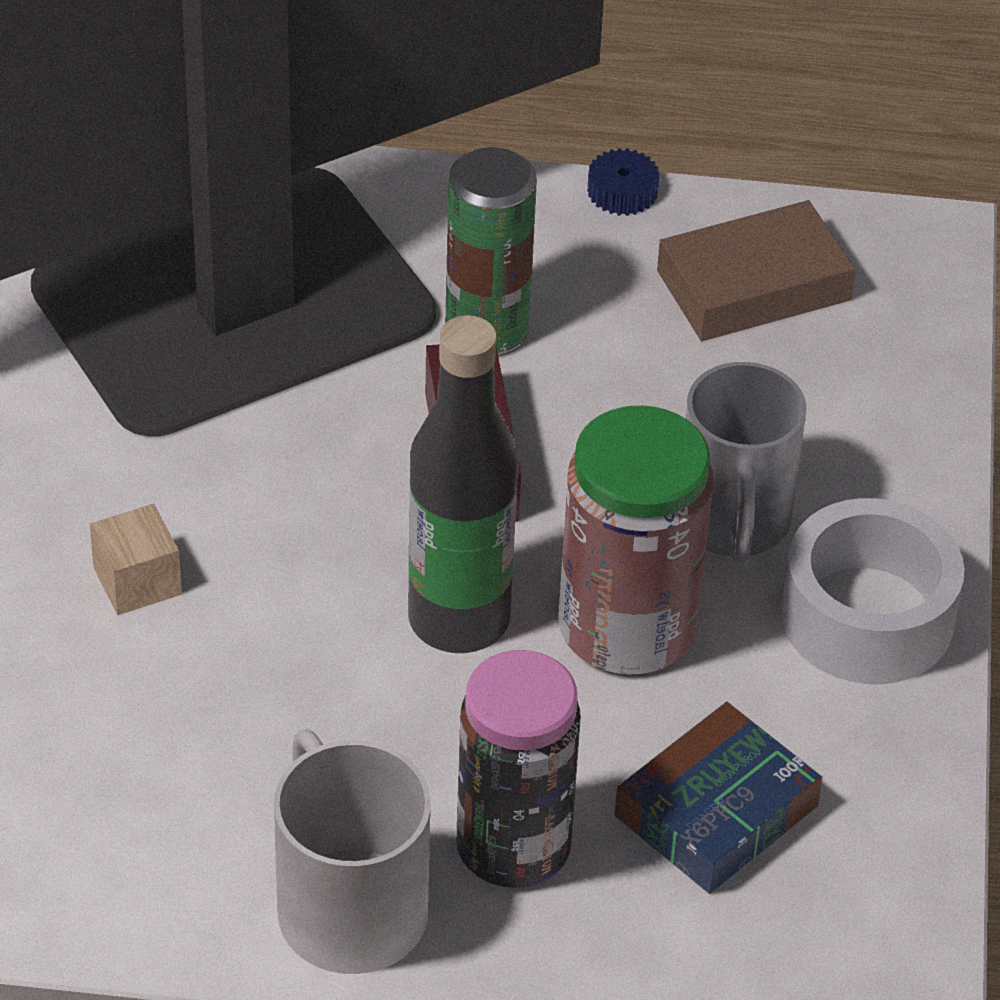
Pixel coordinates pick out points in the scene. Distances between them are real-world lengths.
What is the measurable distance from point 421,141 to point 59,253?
1379 millimetres

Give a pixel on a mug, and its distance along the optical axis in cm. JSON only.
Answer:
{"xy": [749, 453], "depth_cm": 197.9}

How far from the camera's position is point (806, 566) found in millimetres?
1979

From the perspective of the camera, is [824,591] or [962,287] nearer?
[824,591]

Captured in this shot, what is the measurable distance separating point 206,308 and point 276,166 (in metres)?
0.119

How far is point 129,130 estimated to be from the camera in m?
2.021

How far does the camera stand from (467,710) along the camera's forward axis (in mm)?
1797

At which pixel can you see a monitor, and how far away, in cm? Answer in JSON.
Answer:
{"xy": [228, 154], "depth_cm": 203.8}

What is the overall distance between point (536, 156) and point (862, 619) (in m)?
1.514

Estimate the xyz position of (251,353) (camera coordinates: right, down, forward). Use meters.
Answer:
(-0.154, -0.091, 2.133)

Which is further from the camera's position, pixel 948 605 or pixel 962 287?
pixel 962 287

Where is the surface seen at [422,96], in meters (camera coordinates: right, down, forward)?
(-0.048, -0.250, 2.132)

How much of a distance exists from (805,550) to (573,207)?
362mm

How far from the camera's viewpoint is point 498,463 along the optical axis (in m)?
1.887

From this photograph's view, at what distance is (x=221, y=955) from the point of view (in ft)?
6.055

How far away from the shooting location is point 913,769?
6.375 feet

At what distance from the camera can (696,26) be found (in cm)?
354.1

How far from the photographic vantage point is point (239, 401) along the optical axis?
2.109 meters
